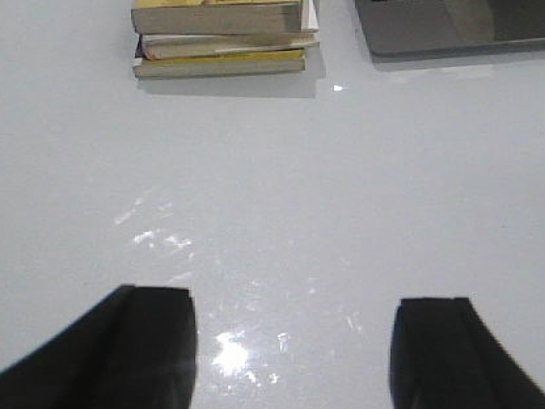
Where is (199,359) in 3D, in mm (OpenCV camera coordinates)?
(-42, 91, 383)

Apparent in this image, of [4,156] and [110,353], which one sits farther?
[4,156]

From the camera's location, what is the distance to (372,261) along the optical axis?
1.393 feet

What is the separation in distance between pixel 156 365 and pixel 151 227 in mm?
369

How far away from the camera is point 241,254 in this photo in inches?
17.16

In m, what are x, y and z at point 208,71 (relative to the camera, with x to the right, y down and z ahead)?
(-0.057, -0.119, 0.577)

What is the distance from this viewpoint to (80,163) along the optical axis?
50.9 cm

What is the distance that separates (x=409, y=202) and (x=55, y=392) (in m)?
0.400

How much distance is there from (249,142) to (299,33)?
0.386ft

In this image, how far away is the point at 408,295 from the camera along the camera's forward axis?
403 millimetres

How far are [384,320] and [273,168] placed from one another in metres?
0.156

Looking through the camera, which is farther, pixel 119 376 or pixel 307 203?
pixel 307 203

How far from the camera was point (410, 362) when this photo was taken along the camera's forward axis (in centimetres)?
9.5

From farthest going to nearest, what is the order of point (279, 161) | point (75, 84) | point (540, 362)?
point (75, 84), point (279, 161), point (540, 362)

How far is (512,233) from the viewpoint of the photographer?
0.435 m

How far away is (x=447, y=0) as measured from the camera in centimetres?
63.2

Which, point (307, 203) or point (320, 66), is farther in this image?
point (320, 66)

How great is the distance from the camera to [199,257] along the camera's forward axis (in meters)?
0.436

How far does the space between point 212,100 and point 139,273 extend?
190 mm

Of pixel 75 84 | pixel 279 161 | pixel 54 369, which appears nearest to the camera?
pixel 54 369

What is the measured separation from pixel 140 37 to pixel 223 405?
1.147ft

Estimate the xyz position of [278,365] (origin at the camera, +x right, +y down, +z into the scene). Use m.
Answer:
(0.004, 0.093, 0.377)

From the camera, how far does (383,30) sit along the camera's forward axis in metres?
0.602
